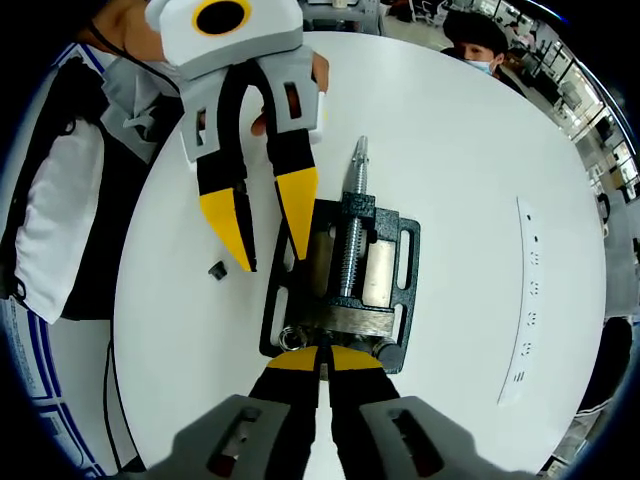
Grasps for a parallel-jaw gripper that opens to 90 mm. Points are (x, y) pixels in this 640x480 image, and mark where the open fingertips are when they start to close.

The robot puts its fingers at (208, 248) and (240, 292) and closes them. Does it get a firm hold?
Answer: Yes

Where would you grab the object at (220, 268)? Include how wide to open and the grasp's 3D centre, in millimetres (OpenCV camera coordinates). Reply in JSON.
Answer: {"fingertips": [[212, 259], [230, 285]], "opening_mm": 36, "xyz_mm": [-104, 26, 197]}

